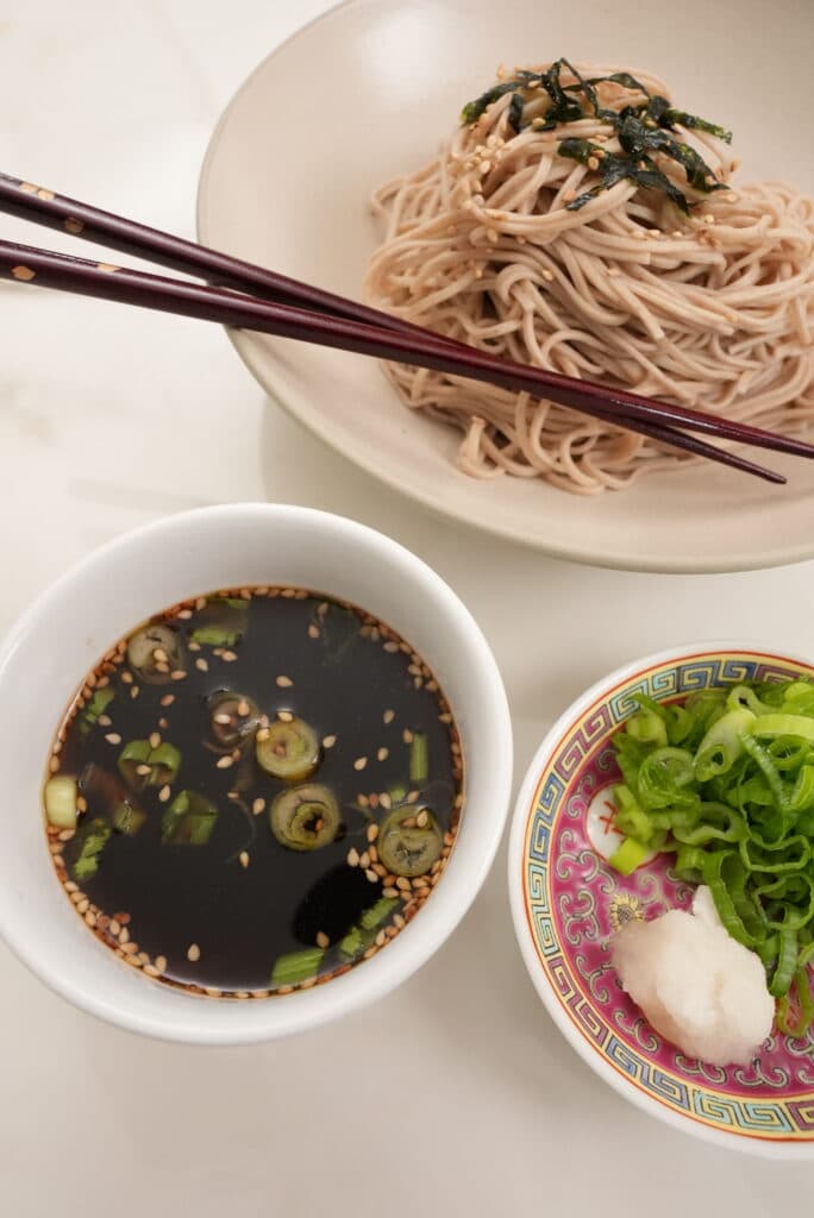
Measured across, the dipping sauce comes to 9.1 cm.
In camera coordinates, the dipping sauce has a depth of 26.2 cm.
